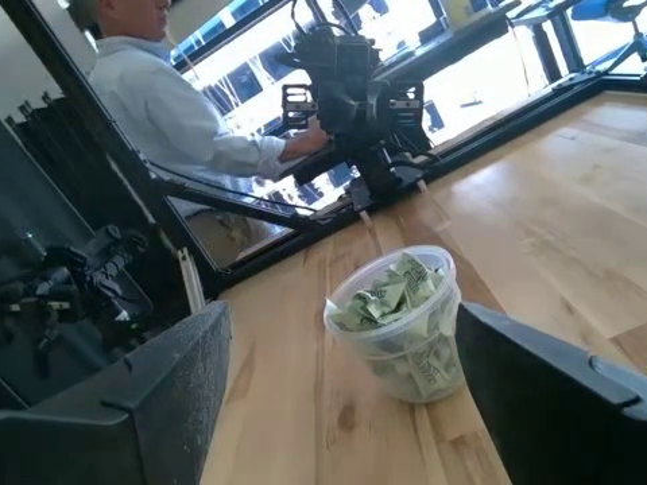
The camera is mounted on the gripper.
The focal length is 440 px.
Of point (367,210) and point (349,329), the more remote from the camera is point (367,210).
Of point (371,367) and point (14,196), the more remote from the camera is point (14,196).
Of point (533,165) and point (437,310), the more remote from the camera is point (533,165).
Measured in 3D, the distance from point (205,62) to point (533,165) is 2423 millimeters.
